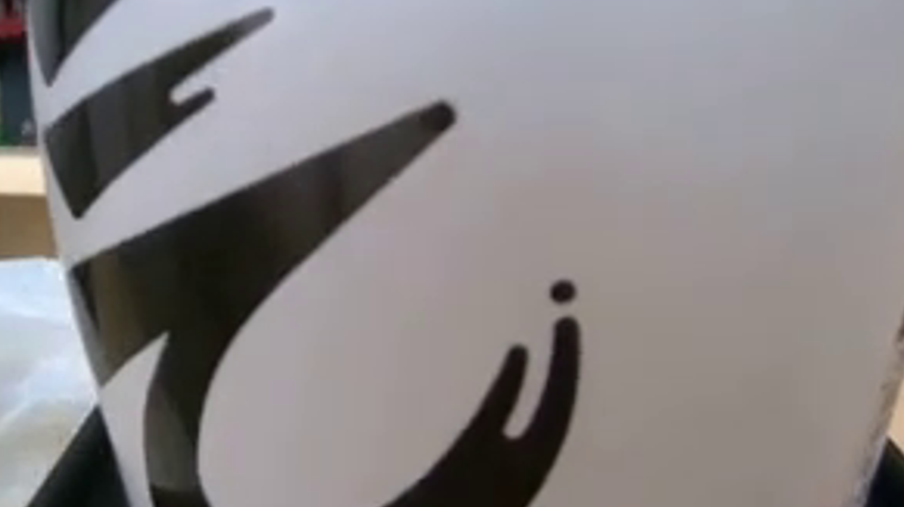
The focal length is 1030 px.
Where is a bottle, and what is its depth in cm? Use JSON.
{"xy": [489, 362], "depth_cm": 6.2}
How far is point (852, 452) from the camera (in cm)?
7.0
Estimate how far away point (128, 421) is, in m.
0.074
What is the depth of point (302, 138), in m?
0.059
